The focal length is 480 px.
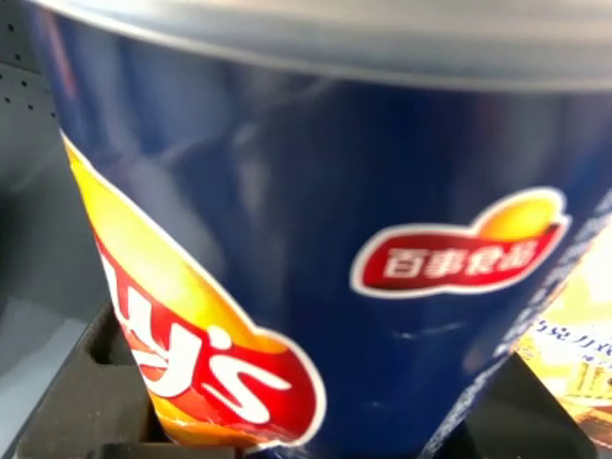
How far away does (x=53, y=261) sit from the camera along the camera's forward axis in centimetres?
34.0

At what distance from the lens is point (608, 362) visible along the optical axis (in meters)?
0.254

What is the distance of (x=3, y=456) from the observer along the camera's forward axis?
0.246 meters

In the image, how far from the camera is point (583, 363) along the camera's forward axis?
0.853 feet

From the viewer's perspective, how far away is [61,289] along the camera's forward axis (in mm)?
325

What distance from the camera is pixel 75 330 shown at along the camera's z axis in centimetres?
30.6

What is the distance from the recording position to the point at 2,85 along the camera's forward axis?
1.398 ft

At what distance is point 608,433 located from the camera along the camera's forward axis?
0.294m

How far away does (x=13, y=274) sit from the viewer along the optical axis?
0.326 meters
